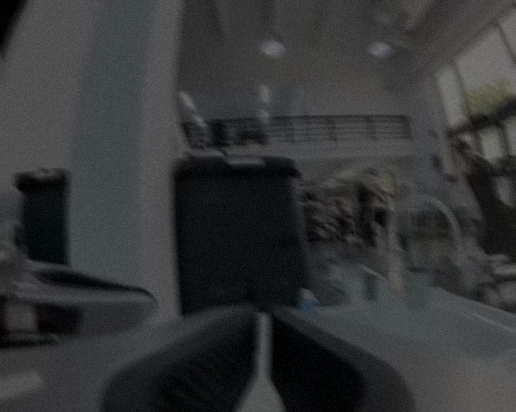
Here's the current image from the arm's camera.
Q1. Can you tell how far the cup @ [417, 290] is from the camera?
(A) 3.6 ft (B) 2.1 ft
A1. B

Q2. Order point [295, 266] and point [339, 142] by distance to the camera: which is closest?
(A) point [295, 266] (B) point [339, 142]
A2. A

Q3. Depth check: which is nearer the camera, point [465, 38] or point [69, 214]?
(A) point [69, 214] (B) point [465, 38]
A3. A

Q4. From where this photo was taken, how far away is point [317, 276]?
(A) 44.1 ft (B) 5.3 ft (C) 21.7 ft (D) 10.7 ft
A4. D

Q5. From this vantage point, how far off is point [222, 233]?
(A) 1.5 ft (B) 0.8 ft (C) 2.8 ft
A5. C

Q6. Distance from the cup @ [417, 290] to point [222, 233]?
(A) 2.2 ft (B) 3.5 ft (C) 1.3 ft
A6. A

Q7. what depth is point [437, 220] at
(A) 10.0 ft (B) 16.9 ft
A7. A

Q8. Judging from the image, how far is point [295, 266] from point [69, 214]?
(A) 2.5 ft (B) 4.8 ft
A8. A

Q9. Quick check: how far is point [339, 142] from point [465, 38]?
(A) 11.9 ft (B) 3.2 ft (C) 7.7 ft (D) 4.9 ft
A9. A

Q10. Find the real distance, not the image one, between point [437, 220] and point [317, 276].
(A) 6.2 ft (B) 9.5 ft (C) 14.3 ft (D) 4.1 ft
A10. A

